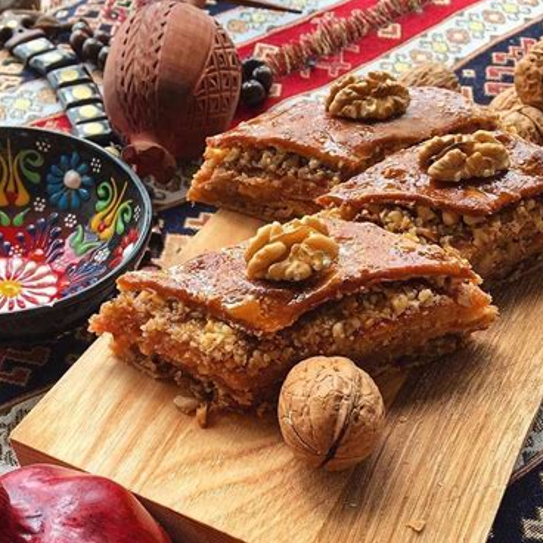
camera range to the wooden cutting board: 44.1 centimetres.
